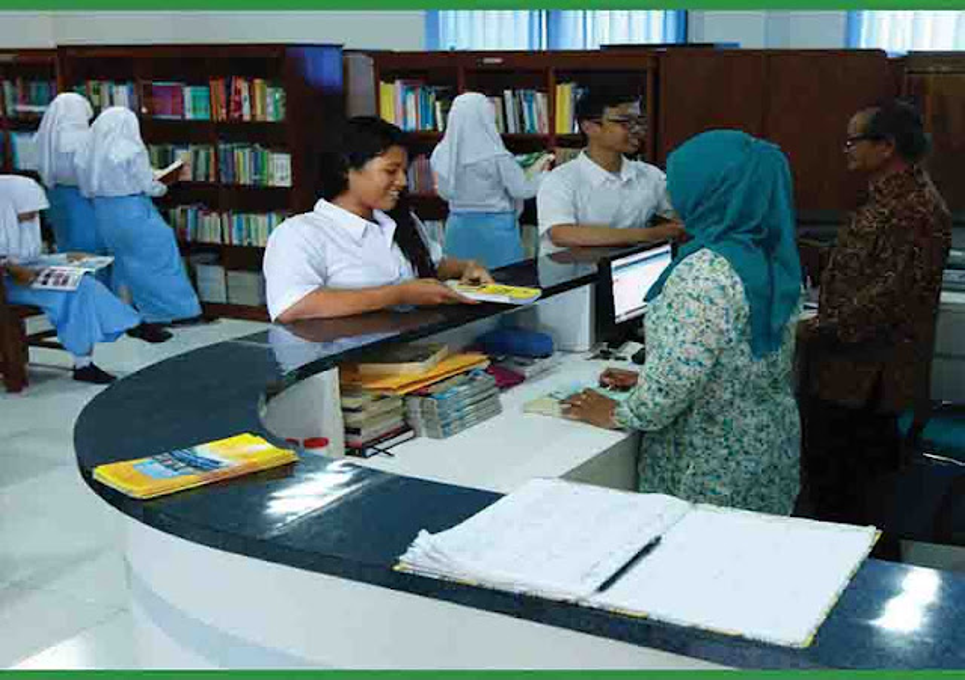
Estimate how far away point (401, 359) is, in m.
2.93
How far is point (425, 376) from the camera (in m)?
2.86
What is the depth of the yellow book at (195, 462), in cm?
197.9
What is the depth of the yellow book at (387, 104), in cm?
750.4
